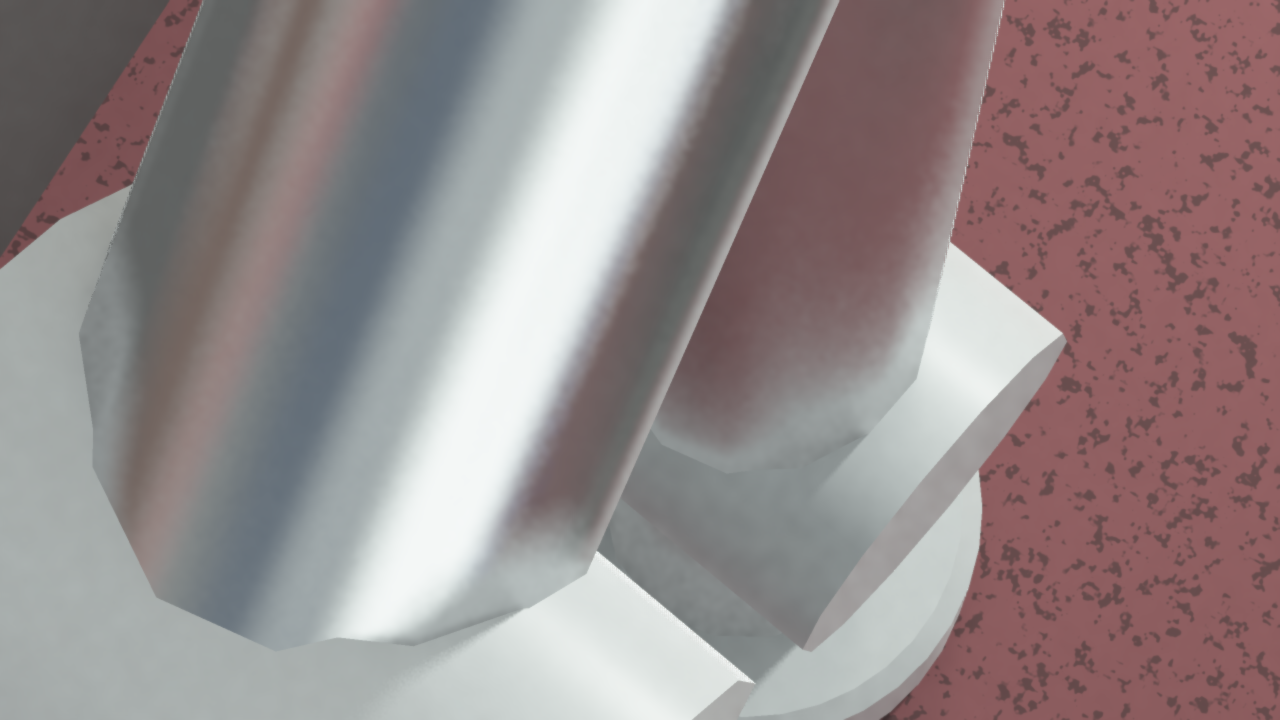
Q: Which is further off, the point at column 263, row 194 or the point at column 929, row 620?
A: point at column 929, row 620
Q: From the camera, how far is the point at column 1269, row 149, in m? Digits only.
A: 1.047
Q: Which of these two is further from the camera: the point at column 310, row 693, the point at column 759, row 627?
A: point at column 759, row 627
